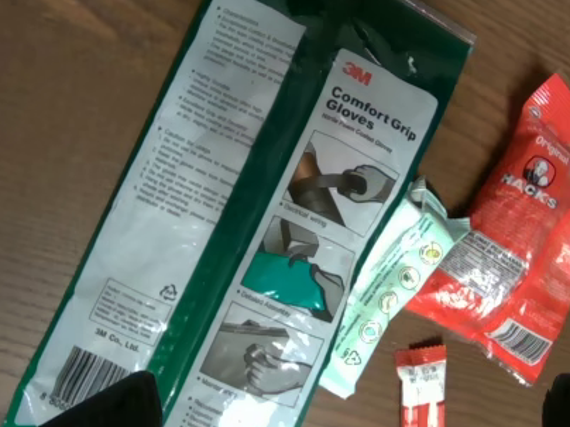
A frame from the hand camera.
| the green glove pack at pixel 306,90 horizontal offset from tool tip | Left 0.021 metres. |
| Cam view up-or-down from the tool axis for the green glove pack at pixel 306,90 | Up. |
| the red snack bag at pixel 553,207 offset left or right of the jaws | Right 0.118 metres. |
| forward fingertip travel left to the green glove pack at pixel 306,90 | 0.171 metres. |
